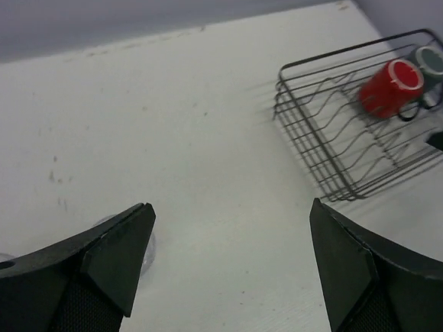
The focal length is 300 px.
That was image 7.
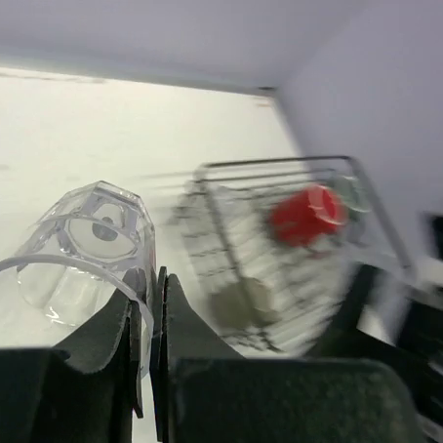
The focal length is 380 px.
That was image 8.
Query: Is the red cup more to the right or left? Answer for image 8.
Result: Right.
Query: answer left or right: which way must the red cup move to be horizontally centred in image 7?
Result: Left.
